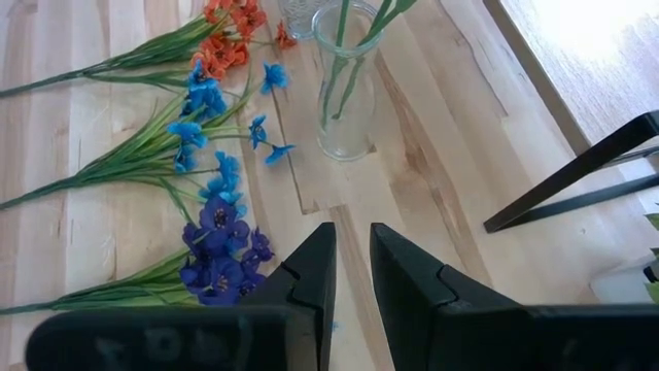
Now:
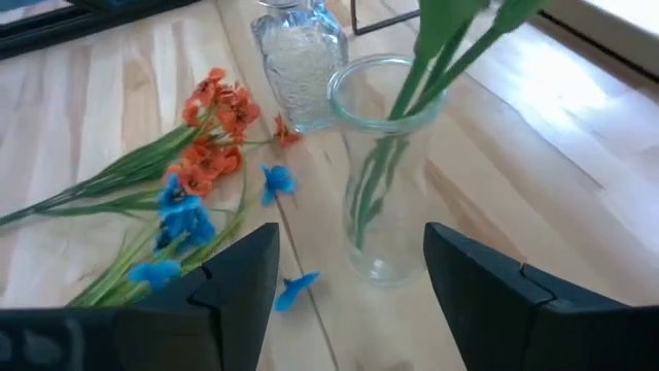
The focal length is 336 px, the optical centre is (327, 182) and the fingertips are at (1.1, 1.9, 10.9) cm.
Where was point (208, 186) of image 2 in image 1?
[222, 72]
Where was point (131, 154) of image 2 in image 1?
[158, 38]
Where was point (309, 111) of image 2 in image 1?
[304, 23]
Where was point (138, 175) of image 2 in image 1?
[164, 57]
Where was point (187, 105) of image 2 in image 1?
[207, 4]
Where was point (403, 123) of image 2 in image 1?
[357, 49]
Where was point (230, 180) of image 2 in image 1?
[237, 71]
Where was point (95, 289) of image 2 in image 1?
[139, 137]
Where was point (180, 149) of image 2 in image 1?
[198, 40]
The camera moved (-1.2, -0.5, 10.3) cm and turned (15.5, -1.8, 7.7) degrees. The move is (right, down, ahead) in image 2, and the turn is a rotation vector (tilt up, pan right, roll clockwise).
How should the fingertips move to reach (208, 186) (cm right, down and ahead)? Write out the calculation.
Same point in image 1: (222, 72)
Lens distortion: small
With the camera's turn undone = (222, 72) rotated by (-15.5, 1.8, -7.7) degrees = (231, 180)
Disparity in x = 231 - 208 = 23 px
Pixels from centre = 231 - 327 = -96 px
Depth = (focal length × move right - pixels from centre × move ahead) / disparity = (336 × (-1.2) - (-96) × 10.3) / 23 = (-403.2 - (-988.8)) / 23 = 585.6 / 23 = 25.5 cm
Right of the camera = (x - centre x) × depth / focal length = (208 - 327) × 25.5 / 336 = -9.0 cm
Down from the camera = (y - centre y) × depth / focal length = (186 - 182) × 25.5 / 336 = 0.3 cm
Offset = (right, down, depth) - fingertips = (-9.0, 0.3, 25.5) - (1.1, 1.9, 10.9) = (-10.1, -1.6, 14.6) cm
Between the fingers? no
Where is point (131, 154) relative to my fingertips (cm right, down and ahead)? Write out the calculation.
Same point in image 1: (158, 38)
Lens distortion: small
With the camera's turn undone = (158, 38) rotated by (-15.5, 1.8, -7.7) degrees = (171, 158)
Disparity in x = 171 - 131 = 40 px
Pixels from centre = 171 - 327 = -156 px
Depth = (focal length × move right - pixels from centre × move ahead) / disparity = (336 × (-1.2) - (-156) × 10.3) / 40 = (-403.2 - (-1606.8)) / 40 = 1203.6 / 40 = 30.1 cm
Right of the camera ≈ -17.7 cm
Down from the camera ≈ -2.6 cm
Offset = (right, down, depth) - fingertips = (-17.7, -2.6, 30.1) - (1.1, 1.9, 10.9) = (-18.8, -4.5, 19.2) cm
Between the fingers? no
